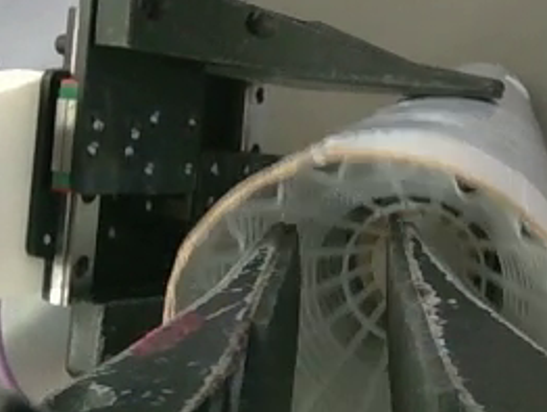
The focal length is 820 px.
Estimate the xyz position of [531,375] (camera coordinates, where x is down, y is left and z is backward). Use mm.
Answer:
(17, -26, -82)

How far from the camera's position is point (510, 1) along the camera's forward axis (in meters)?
0.536

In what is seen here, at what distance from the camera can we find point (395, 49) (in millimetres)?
577

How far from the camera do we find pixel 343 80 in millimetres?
236

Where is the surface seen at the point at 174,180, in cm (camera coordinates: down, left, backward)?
(-0.8, 2.8, -24.2)

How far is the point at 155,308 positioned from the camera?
0.766ft

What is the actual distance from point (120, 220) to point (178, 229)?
0.023 meters

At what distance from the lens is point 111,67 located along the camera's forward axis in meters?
0.218

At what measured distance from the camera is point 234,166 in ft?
0.884

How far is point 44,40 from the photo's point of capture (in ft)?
2.463

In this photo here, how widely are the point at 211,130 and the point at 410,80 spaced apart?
0.068 meters

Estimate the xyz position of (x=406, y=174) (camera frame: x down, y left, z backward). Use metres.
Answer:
(-0.005, -0.022, -0.132)

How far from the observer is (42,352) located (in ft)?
2.176

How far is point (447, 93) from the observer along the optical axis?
0.241 m

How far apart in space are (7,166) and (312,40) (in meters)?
0.089
